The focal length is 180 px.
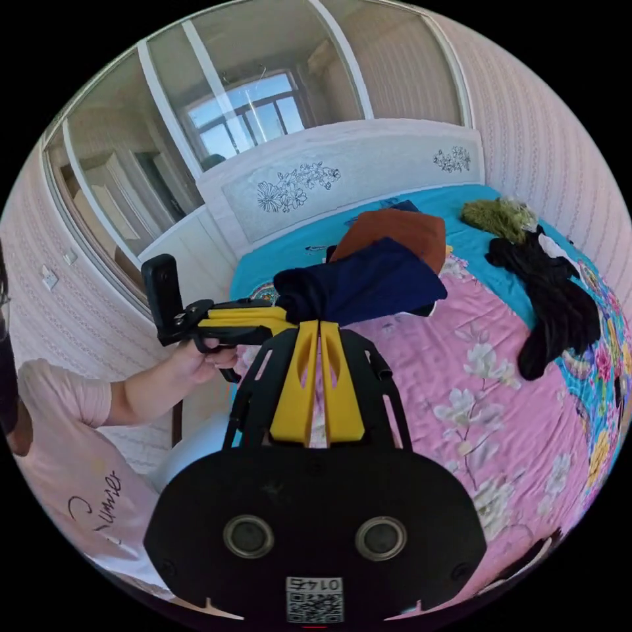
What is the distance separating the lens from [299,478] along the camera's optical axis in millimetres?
41

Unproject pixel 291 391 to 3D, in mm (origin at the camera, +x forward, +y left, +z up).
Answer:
(74, 11, -28)

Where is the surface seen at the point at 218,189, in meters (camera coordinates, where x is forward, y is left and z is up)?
(0.656, 0.463, 0.627)

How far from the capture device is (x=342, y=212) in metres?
0.857

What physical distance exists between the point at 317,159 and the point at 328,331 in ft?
3.097

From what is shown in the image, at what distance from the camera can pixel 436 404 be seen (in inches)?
12.15

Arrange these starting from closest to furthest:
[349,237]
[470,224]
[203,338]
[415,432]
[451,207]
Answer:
[203,338]
[415,432]
[349,237]
[470,224]
[451,207]

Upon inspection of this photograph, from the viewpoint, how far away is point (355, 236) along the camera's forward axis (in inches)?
18.40

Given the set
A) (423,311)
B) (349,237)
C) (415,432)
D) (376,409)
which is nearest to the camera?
(376,409)

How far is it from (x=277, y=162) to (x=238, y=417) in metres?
0.968

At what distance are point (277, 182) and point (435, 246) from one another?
738mm

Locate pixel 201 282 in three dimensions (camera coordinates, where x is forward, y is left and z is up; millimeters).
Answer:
(1104, 796, 290)

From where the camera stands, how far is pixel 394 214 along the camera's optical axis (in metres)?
0.454

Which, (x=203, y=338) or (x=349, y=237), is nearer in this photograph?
(x=203, y=338)

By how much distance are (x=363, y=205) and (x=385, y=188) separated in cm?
16.3

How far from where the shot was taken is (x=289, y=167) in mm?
663

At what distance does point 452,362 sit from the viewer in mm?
341

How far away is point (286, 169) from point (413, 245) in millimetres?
699

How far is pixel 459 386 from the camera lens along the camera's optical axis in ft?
1.019

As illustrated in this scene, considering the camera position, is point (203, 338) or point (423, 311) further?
point (423, 311)

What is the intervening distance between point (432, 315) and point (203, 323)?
48.1cm

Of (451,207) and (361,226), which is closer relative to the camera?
(361,226)

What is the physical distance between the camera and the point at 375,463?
0.146 ft
